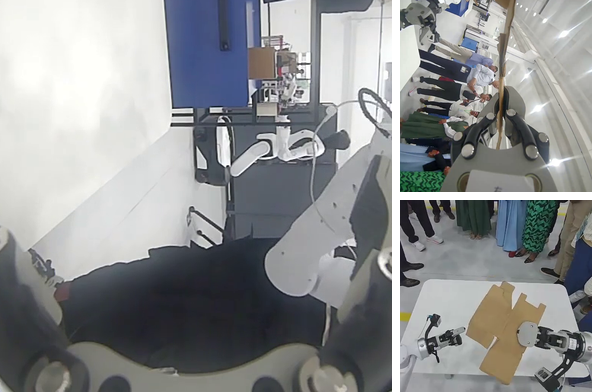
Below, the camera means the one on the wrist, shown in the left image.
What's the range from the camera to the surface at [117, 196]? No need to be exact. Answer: around 204 cm
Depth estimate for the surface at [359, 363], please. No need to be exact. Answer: around 7 cm
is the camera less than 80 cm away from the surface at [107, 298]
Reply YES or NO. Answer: NO
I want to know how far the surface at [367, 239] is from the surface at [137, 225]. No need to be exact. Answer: around 230 cm
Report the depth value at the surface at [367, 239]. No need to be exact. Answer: around 11 cm
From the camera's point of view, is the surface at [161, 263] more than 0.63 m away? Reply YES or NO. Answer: YES
